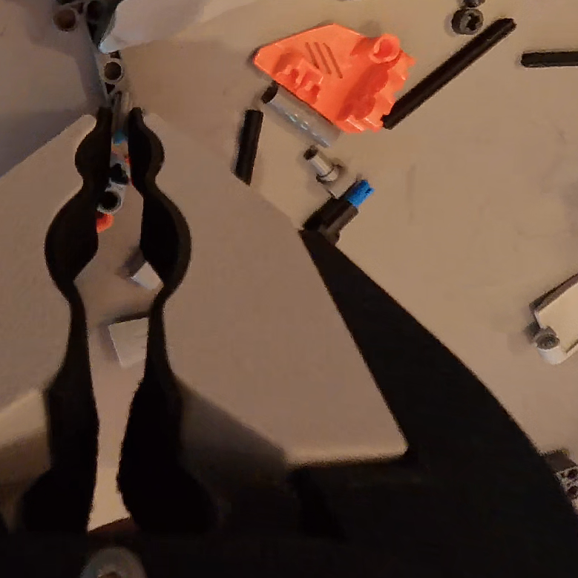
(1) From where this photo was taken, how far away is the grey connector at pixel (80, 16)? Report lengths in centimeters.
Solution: Approximately 13.9 centimeters.
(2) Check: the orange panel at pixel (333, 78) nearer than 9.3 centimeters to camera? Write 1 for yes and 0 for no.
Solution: 0
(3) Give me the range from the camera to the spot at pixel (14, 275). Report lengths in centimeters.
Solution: It's roughly 7.9 centimeters from the lens.
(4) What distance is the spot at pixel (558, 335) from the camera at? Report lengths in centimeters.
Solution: I'd say 25.0 centimeters.
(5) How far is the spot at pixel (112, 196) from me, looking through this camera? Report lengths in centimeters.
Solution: It's 15.5 centimeters away.
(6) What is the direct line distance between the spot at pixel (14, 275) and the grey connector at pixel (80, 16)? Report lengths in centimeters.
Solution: Straight line: 9.3 centimeters.
